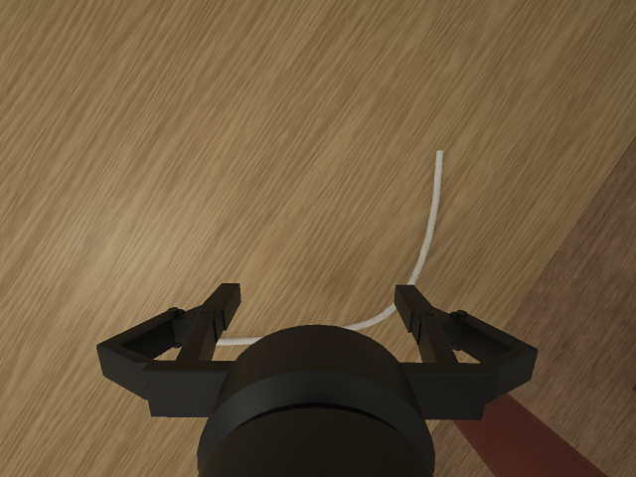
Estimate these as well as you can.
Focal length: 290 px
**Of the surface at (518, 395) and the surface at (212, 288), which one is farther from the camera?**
The surface at (518, 395)

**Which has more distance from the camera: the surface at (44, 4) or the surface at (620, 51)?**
The surface at (620, 51)

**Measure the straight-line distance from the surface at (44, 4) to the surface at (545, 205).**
Approximately 416 millimetres

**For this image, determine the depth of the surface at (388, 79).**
Approximately 231 millimetres

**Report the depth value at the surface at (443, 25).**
Approximately 231 millimetres

